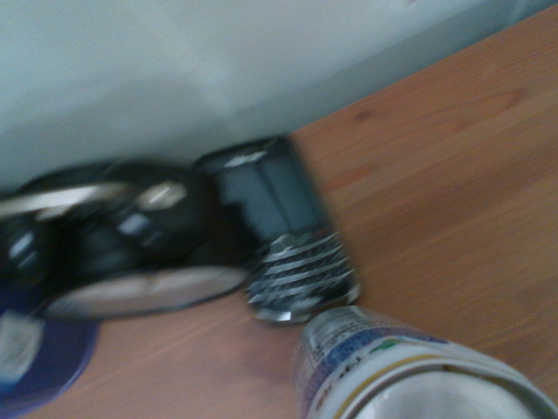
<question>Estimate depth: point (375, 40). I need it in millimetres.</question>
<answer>Point (375, 40) sits about 364 mm away.</answer>
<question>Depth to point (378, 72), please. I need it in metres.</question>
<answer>Maybe 0.402 m.</answer>
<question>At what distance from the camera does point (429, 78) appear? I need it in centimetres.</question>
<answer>About 34.5 cm.</answer>
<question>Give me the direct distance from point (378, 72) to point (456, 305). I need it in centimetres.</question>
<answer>The distance is about 18.6 cm.</answer>
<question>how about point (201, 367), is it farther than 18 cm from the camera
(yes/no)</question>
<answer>yes</answer>
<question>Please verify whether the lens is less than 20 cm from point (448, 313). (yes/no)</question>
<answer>no</answer>
